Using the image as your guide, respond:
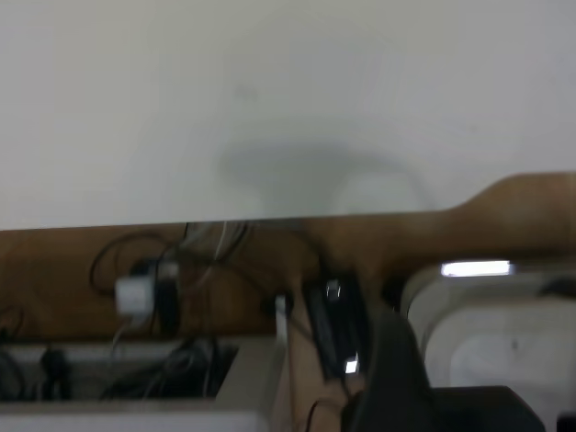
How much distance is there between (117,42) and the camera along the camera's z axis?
17.83 inches

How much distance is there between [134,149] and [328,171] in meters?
0.159

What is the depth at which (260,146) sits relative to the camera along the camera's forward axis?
451 mm

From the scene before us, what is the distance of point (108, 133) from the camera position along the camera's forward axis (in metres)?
0.463

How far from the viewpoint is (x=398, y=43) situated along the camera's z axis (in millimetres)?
430

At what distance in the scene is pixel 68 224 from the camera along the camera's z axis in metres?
0.477

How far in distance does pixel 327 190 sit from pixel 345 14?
0.135 meters

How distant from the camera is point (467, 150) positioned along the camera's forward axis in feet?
1.422

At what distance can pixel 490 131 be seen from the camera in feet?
1.411

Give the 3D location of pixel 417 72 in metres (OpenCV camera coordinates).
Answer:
(0.099, -0.110, 0.431)

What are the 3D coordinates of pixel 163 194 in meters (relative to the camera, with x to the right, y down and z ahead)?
(-0.102, -0.018, 0.464)

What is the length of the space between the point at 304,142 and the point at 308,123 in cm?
1.5

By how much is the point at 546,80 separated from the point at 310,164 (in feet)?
0.608

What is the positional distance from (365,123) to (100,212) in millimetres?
229

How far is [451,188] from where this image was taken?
17.27 inches

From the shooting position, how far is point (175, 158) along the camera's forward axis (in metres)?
0.459

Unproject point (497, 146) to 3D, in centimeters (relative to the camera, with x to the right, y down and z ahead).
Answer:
(16.0, -5.3, 43.1)

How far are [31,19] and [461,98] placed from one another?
1.129ft
